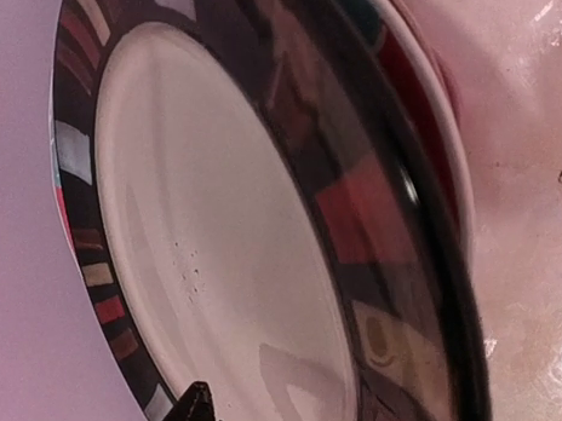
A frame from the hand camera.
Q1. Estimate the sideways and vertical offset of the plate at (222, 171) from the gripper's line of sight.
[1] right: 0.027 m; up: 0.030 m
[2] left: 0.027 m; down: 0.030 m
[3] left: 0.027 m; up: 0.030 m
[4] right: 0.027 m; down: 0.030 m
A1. 3

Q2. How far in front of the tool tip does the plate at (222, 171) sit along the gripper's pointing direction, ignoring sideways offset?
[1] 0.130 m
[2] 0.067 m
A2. 2

